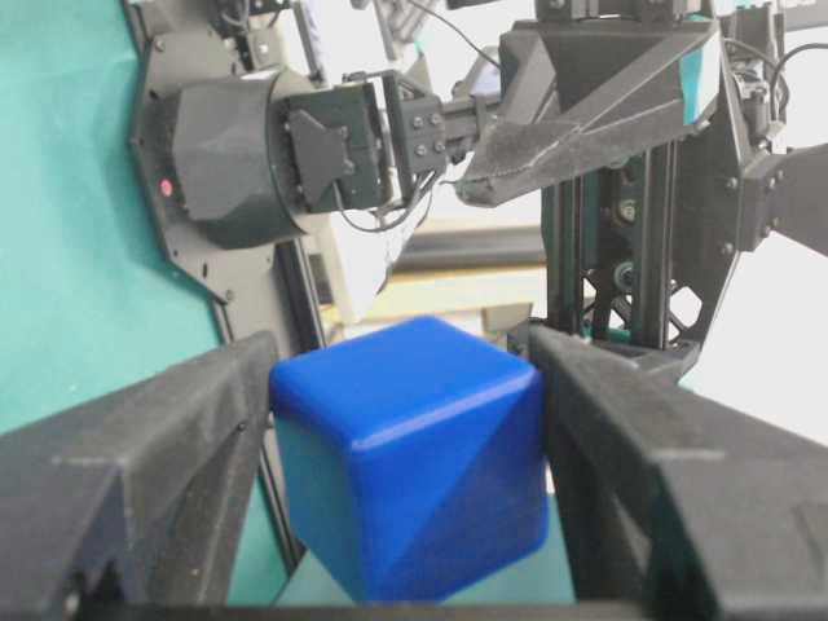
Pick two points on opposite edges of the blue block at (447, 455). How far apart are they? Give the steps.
Physical size ≈ 4.7 cm
Opposite edges: (285, 482), (541, 441)
Size in the image = √((541 - 285)² + (482 - 441)²) = 259 px
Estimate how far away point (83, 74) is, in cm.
50.5
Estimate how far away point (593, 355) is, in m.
0.135
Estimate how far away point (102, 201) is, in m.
0.517
